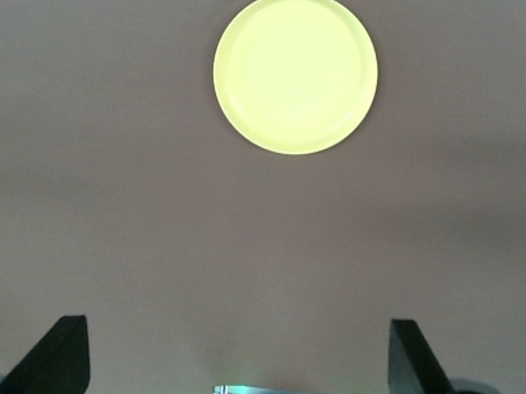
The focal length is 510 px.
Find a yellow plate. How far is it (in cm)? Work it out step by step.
Pixel: (294, 61)
Edges: (214, 72), (376, 72)
Size in the image = 376 − 214 = 162 px
Actual size ≈ 18.4 cm
Depth = focal length × actual size ÷ size in the image = 510 × 18.4 ÷ 162 = 57.9 cm
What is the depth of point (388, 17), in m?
0.57
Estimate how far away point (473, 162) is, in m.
0.60
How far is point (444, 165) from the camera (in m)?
0.61
